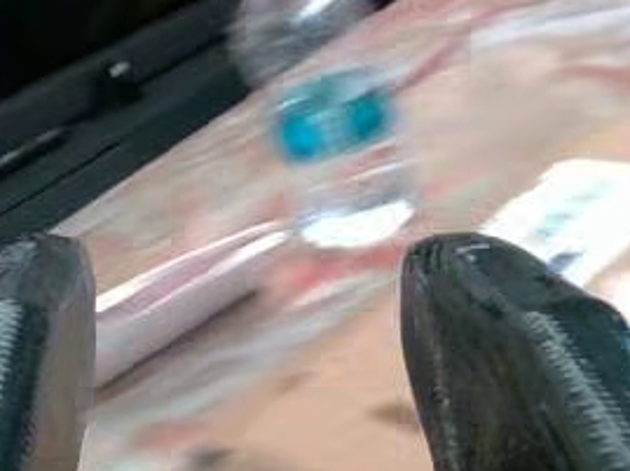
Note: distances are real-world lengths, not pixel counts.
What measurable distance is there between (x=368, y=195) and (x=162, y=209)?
0.596 feet

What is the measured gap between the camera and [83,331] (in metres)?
0.088

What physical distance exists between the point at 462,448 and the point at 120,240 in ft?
1.534

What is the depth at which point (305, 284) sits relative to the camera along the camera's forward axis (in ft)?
1.326

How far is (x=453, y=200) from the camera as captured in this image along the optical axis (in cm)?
42.3

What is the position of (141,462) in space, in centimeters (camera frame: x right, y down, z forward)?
(-6.0, 7.8, 32.5)

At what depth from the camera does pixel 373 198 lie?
427 mm

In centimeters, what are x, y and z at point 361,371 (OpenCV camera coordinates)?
(1.3, 4.1, 29.6)

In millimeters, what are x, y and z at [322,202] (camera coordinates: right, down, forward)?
(2, -15, 426)

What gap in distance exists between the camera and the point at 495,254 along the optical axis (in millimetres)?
93

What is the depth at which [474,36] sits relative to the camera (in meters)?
0.659

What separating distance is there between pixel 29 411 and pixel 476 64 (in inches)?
22.29

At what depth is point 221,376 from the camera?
360 millimetres

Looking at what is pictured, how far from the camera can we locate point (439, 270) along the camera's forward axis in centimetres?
9.6

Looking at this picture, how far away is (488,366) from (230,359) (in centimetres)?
29.7

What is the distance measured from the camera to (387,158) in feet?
1.400
